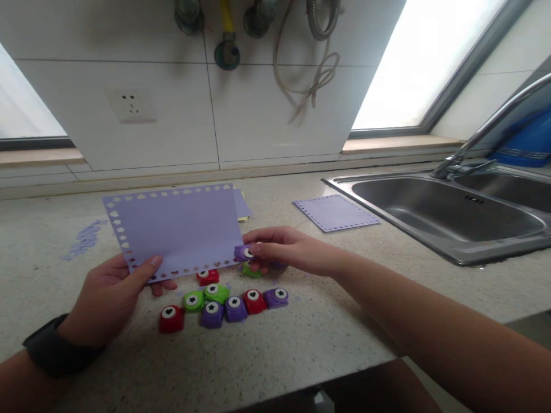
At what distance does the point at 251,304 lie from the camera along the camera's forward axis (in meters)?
0.237

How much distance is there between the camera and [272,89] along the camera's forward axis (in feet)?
1.476

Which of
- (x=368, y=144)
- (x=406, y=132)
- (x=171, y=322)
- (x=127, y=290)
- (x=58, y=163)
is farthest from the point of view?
(x=406, y=132)

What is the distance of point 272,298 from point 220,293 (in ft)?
0.234

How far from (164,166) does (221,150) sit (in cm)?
18.4

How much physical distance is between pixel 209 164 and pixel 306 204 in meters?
0.338

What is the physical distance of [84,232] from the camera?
0.322 metres

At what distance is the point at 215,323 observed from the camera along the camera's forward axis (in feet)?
0.704

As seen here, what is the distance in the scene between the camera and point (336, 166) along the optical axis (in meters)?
0.733

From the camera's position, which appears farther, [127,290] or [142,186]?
[142,186]

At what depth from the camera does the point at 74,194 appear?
0.447m

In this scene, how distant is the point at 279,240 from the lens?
0.813 feet

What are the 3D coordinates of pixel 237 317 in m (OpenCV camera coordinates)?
(-0.049, 0.188, 0.228)

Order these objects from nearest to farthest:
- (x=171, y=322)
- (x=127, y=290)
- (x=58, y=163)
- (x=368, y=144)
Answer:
(x=127, y=290), (x=171, y=322), (x=58, y=163), (x=368, y=144)

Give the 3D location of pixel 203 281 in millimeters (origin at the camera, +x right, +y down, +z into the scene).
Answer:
(-109, 150, 256)

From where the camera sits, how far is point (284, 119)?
520mm

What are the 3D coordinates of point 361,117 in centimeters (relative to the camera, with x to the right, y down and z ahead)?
(41.0, -58.3, 96.8)

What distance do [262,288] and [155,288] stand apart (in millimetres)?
151

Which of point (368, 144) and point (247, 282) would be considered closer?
point (247, 282)

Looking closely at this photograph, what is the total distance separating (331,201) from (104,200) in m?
0.485

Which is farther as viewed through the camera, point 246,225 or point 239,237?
point 246,225

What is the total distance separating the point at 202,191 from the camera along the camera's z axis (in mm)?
214

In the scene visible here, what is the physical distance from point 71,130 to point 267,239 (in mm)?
579
